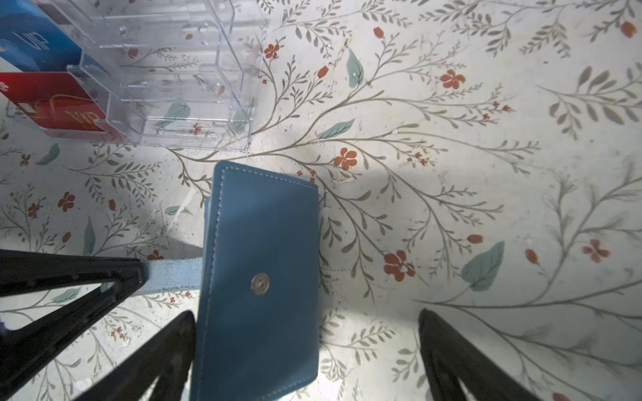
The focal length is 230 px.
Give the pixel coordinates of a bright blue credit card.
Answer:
[31, 42]

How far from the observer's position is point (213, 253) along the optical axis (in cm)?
9.5

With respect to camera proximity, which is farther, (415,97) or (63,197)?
(63,197)

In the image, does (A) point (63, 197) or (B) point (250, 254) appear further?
(A) point (63, 197)

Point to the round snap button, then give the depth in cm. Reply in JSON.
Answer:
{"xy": [260, 284], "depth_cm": 10.9}

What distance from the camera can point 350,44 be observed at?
6.90 inches

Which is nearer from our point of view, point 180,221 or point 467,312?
point 467,312

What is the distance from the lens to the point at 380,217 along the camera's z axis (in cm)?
15.3

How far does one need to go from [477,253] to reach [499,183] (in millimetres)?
45

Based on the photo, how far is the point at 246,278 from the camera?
104 millimetres

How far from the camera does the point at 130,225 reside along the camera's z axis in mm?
184

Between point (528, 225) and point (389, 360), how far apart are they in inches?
4.54

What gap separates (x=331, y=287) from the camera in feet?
0.497

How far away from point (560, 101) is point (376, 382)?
0.204 m

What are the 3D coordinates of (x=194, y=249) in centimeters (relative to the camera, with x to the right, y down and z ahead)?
(-8.7, 3.8, 17.2)

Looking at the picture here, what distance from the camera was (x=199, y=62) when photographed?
196 mm

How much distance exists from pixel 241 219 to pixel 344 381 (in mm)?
119

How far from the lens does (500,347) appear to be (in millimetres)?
131

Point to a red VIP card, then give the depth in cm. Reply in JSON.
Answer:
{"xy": [52, 100], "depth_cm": 17.3}

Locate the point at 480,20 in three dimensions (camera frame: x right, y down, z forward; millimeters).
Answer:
(123, -117, 161)
